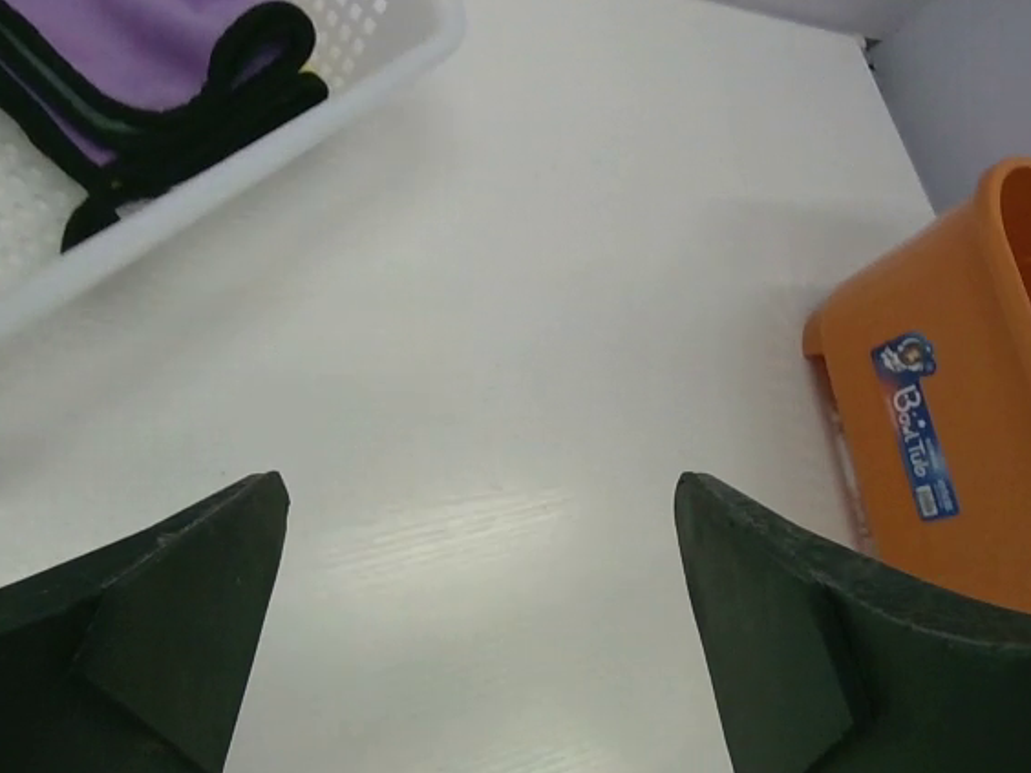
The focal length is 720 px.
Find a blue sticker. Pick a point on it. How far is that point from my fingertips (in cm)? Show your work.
Where the fingertips would meet: at (479, 486), depth ≈ 14.9 cm
Blue sticker: at (916, 435), depth ≈ 45.7 cm
Forward = object depth - fingertip depth = 45.7 - 14.9 = 30.8 cm
Right of the fingertips ≈ 26.9 cm
Down from the fingertips ≈ 0.1 cm
Distance = √(forward² + right² + down²) = √(30.8² + 26.9² + 0.1²) = 40.9 cm
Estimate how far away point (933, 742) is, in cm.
6.1
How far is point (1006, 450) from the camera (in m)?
0.404
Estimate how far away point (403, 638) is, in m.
0.349
